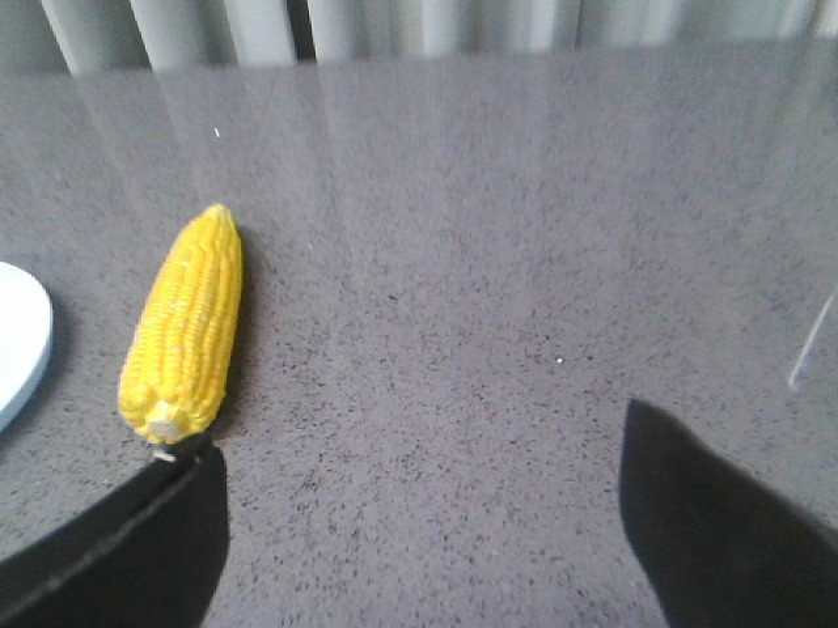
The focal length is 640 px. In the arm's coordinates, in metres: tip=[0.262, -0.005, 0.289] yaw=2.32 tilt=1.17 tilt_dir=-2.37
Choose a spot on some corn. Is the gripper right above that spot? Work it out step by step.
Corn: at (173, 378)
Where the gripper would land: below the picture
Error right in the picture ≈ -0.131 m
Error up in the picture ≈ 0.138 m
Picture right, in the arm's axes = (cos(yaw), sin(yaw)) = (cos(2.32), sin(2.32)) = (-0.681, 0.732)
Picture up, in the arm's axes = (-sin(yaw), cos(yaw)) = (-0.732, -0.681)
Move = error right × picture right + error up × picture up = -0.131 × (-0.681, 0.732) + 0.138 × (-0.732, -0.681) = (-0.012, -0.190) m
New position = tip + move = (0.262, -0.005) + (-0.012, -0.190) = (0.250, -0.195) m
Length of the move = √((-0.012)² + (-0.190)²) = 0.190 m
Lined up (within 0.02 m)? 0.190 ≥ 0.02, so no
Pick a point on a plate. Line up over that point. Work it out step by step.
Plate: at (24, 300)
Where the gripper would land: below the picture
Error right in the picture ≈ -0.259 m
Error up in the picture ≈ 0.231 m
Picture right, in the arm's axes = (cos(yaw), sin(yaw)) = (cos(2.32), sin(2.32)) = (-0.681, 0.732)
Picture up, in the arm's axes = (-sin(yaw), cos(yaw)) = (-0.732, -0.681)
Move = error right × picture right + error up × picture up = -0.259 × (-0.681, 0.732) + 0.231 × (-0.732, -0.681) = (0.007, -0.347) m
New position = tip + move = (0.262, -0.005) + (0.007, -0.347) = (0.269, -0.352) m
Length of the move = √(0.007² + (-0.347)²) = 0.347 m
Lined up before moving (within 0.02 m)? 0.347 ≥ 0.02, so no
